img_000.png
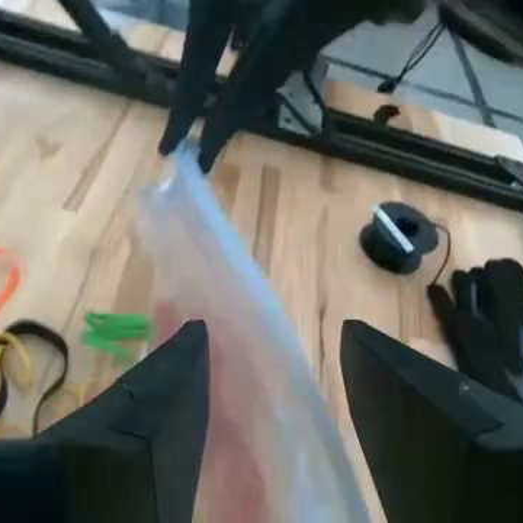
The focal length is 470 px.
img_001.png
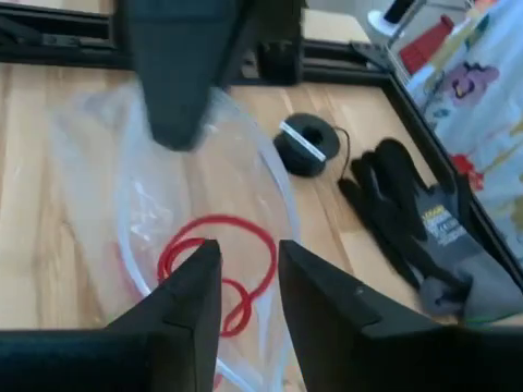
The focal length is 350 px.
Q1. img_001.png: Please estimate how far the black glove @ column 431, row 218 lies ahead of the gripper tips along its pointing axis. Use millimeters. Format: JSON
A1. {"estimate_mm": 261}

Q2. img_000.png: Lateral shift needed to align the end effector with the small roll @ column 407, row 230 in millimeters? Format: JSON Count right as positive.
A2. {"right_mm": 161}

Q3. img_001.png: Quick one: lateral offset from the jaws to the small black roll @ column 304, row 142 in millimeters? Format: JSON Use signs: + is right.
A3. {"right_mm": 79}

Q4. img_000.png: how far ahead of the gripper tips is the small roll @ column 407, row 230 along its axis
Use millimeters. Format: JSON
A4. {"estimate_mm": 353}

